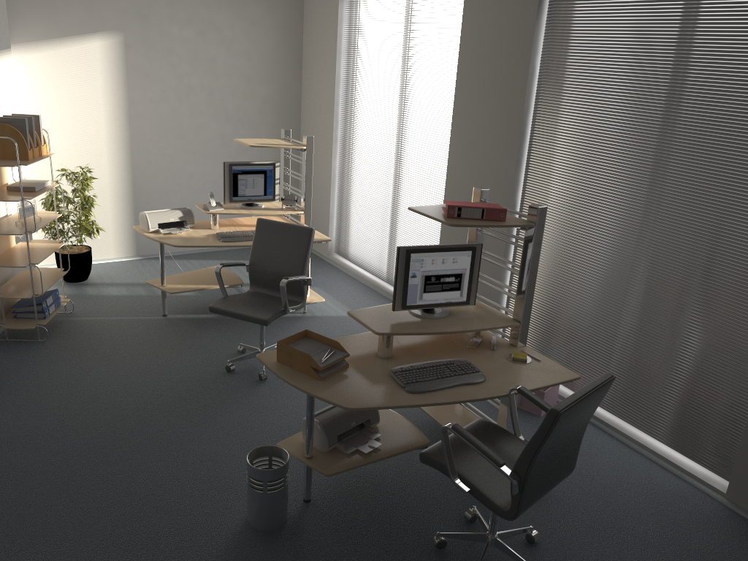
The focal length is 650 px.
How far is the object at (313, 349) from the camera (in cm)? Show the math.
Edge pixels: (277, 347), (349, 354)
Real span ≈ 37.7 cm
Span in pixels = √((349 - 277)² + (354 - 347)²) = 72 px
Depth = focal length × real span / span in pixels = 650 × 37.7 / 72 = 340.3 cm
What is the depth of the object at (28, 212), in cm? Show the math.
Edge pixels: (22, 200), (22, 221)
Real span ≈ 16.4 cm
Span in pixels = 221 - 200 = 21 px
Depth = focal length × real span / span in pixels = 650 × 16.4 / 21 = 507.6 cm
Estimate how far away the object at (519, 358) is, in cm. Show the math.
Edge pixels: (508, 357), (531, 359)
Real span ≈ 13.2 cm
Span in pixels = √((531 - 508)² + (359 - 357)²) = 23 px
Depth = focal length × real span / span in pixels = 650 × 13.2 / 23 = 373.0 cm
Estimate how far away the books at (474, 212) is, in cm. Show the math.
Edge pixels: (442, 208), (507, 212)
Real span ≈ 36.1 cm
Span in pixels = √((507 - 442)² + (212 - 208)²) = 65 px
Depth = focal length × real span / span in pixels = 650 × 36.1 / 65 = 361.0 cm
